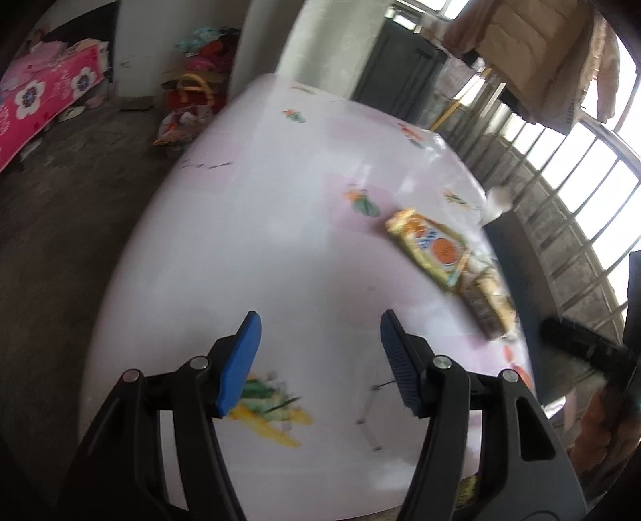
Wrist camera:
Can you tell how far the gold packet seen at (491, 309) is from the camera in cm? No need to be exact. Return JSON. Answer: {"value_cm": 21}
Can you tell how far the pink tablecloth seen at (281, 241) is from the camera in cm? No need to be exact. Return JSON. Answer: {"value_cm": 20}
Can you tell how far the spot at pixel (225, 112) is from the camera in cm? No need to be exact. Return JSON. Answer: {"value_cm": 31}
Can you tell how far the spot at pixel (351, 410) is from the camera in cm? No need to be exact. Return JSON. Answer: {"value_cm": 14}
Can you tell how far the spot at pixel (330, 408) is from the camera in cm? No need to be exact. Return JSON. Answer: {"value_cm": 13}
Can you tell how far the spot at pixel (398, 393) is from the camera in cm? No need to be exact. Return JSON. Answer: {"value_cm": 15}
